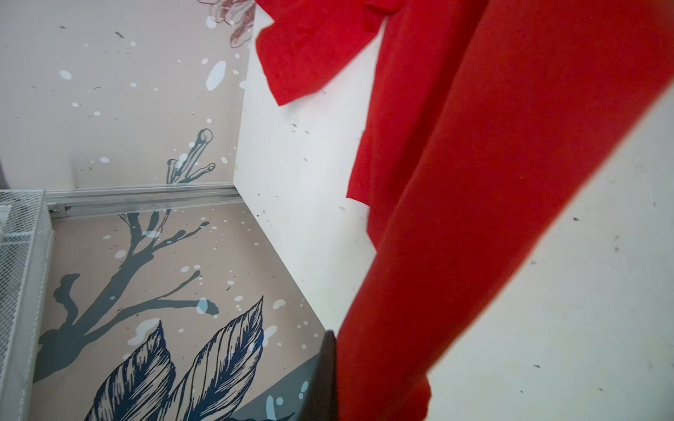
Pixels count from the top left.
Which is closer: point <228, 299>, point <94, 361>?
A) point <228, 299>
B) point <94, 361>
=> B
How far into the scene is point <376, 117>, counting from the camera?
A) 11.0cm
B) 5.3cm
C) 22.9cm
=> C
How far is point <123, 396> from me, looking through this camera?
A) 63.2cm
B) 133.8cm
C) 14.1cm
D) 29.8cm
=> D
How far from point <117, 97> is point <228, 299>?
A) 41.0cm
B) 21.6cm
=> A
Which one's further back, point <309, 20> or point <500, 319>?
A) point <500, 319>
B) point <309, 20>
=> B
